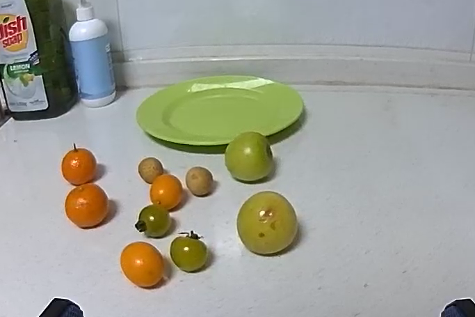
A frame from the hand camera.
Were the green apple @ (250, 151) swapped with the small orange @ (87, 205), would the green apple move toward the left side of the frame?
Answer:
yes
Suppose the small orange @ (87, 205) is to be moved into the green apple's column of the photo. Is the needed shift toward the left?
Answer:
no
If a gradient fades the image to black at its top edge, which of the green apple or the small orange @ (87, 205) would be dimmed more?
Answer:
the green apple
